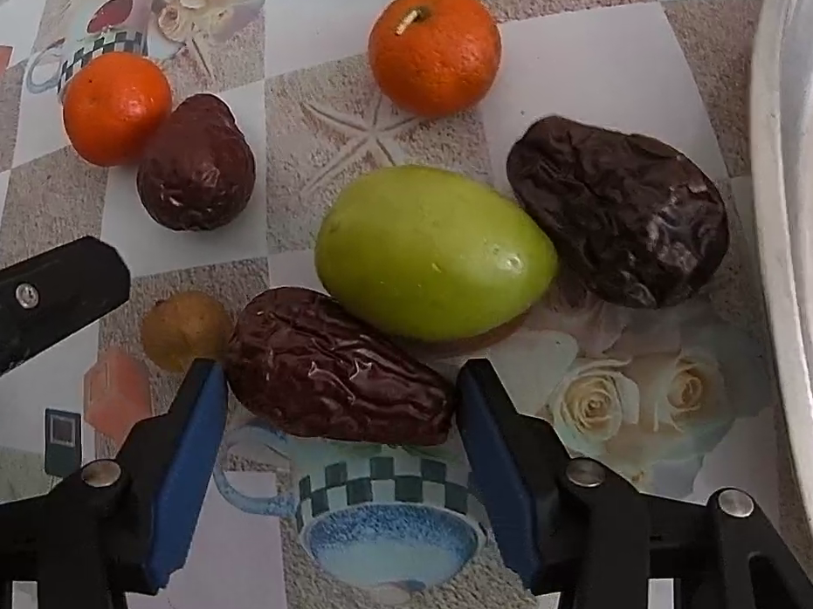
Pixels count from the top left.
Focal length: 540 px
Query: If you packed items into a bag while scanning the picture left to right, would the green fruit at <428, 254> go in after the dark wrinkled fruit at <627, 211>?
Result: no
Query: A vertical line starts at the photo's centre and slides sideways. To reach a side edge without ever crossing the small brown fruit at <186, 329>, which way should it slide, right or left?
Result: right
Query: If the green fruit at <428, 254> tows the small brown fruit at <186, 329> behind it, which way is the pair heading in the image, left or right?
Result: right
